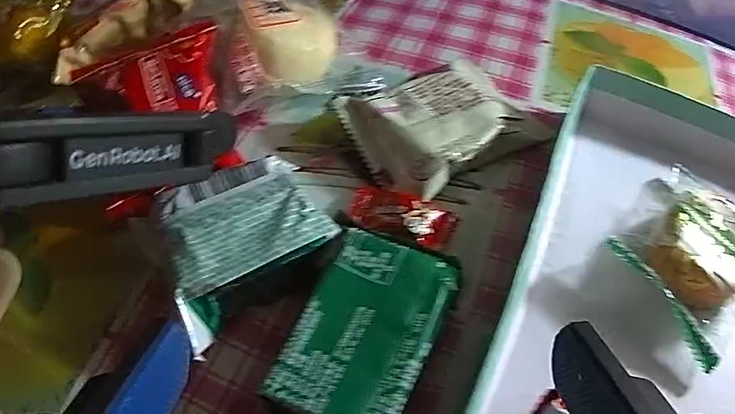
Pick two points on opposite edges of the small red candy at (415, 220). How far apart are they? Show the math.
Actual span ~ 4.3 cm
Endpoints: (352, 200), (452, 232)
Apparent span = sqrt((452 - 352)**2 + (232 - 200)**2) = 105 px
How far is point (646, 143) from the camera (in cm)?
22.6
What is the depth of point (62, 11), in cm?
28.2
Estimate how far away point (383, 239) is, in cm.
17.7
